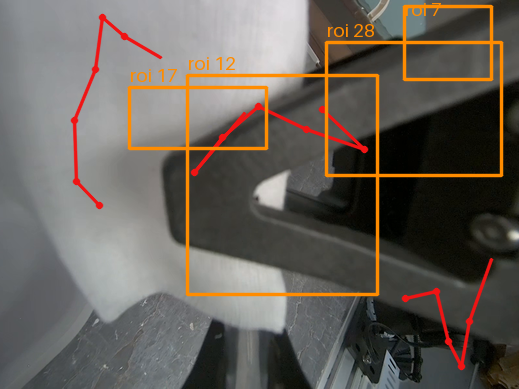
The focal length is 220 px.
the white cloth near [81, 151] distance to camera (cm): 4.4
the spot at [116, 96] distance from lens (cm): 4.2
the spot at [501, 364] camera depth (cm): 50.3
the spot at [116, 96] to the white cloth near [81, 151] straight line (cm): 1.4
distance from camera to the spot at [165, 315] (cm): 21.8
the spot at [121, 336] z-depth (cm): 19.1
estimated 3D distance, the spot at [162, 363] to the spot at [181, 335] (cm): 2.6
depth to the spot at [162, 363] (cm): 20.2
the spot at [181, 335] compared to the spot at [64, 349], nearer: spot at [64, 349]
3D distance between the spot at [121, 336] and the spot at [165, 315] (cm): 3.9
